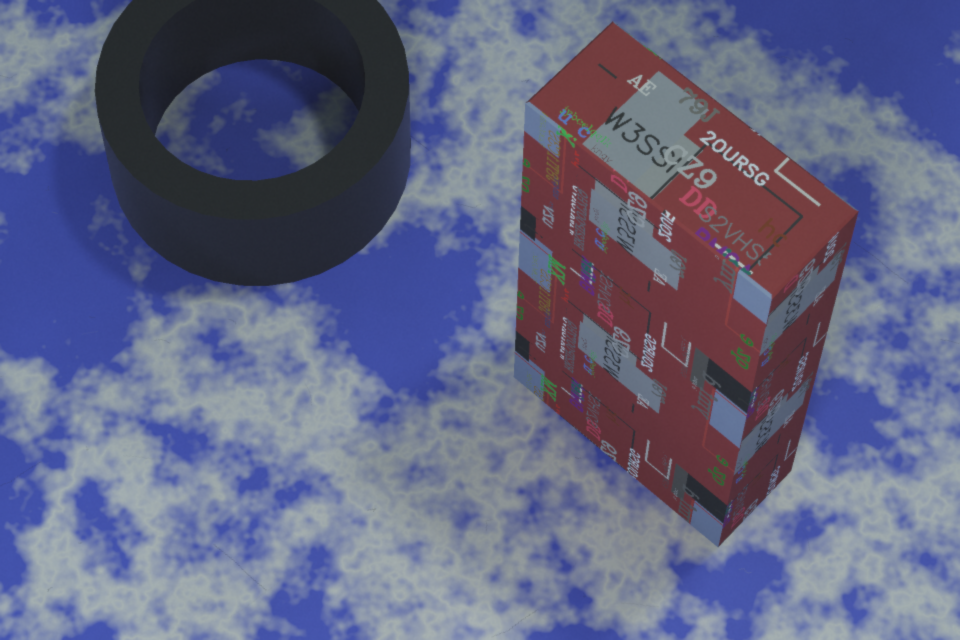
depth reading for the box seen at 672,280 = 833 mm
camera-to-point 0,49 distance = 1040 mm
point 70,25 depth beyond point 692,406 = 157 mm
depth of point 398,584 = 951 mm
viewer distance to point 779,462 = 945 mm
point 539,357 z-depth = 953 mm
